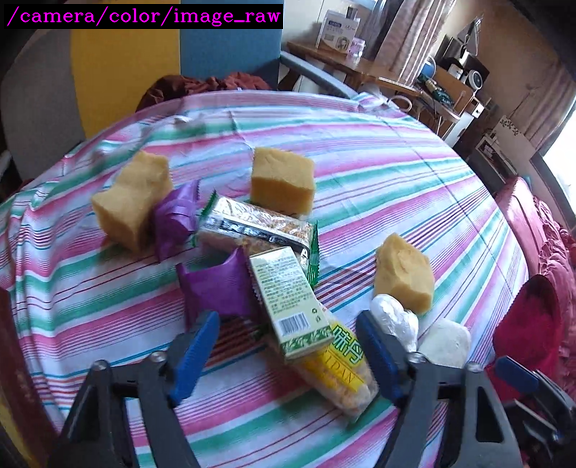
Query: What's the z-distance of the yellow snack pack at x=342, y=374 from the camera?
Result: The yellow snack pack at x=342, y=374 sits about 0.135 metres away.
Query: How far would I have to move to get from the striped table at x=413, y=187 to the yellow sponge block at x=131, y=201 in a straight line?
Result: About 0.361 metres.
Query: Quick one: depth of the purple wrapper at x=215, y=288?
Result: Around 0.137 metres.
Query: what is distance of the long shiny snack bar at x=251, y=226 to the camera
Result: Looks like 0.178 metres.
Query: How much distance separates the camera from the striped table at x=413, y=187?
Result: That's 0.295 metres.
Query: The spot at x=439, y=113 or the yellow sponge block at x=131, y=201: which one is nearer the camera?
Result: Looks like the yellow sponge block at x=131, y=201.
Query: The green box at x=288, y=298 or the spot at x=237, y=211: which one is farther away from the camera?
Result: The spot at x=237, y=211 sits farther back.
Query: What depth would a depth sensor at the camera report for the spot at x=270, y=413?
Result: Approximately 0.129 metres.
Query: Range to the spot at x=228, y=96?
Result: Close to 0.274 metres.
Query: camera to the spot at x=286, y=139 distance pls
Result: The spot at x=286, y=139 sits about 0.279 metres away.
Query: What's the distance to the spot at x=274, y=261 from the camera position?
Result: Somewhere near 0.144 metres.
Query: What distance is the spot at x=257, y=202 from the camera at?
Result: Roughly 0.211 metres from the viewpoint.
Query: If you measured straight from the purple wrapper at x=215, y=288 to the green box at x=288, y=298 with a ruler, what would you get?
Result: Around 0.048 metres.
